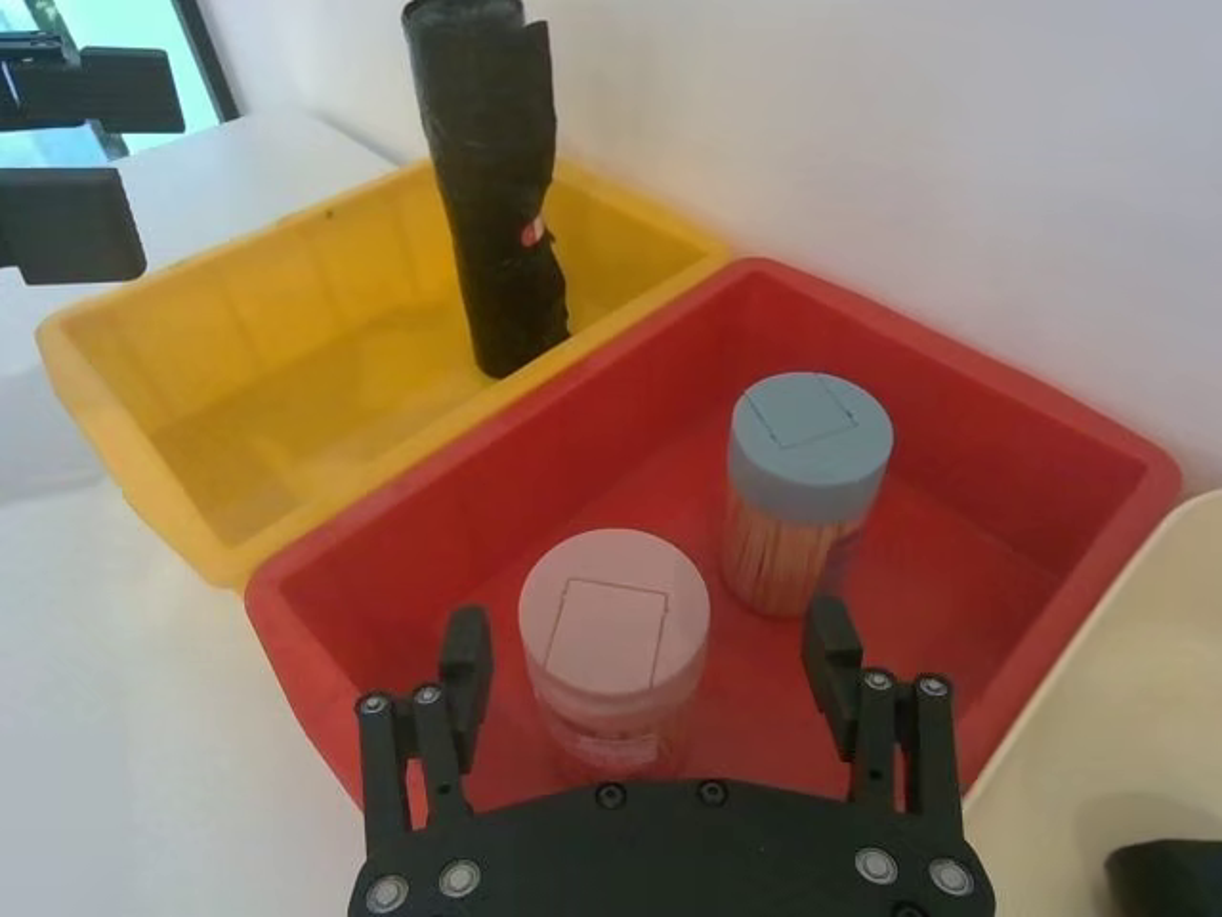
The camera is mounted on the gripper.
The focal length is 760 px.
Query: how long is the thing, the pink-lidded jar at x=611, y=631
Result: about 6.7 centimeters
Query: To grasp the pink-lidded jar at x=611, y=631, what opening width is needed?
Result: about 4.6 centimeters
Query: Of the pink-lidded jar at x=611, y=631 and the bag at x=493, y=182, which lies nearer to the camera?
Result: the pink-lidded jar
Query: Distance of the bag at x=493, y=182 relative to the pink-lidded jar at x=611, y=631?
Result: about 19.0 centimeters
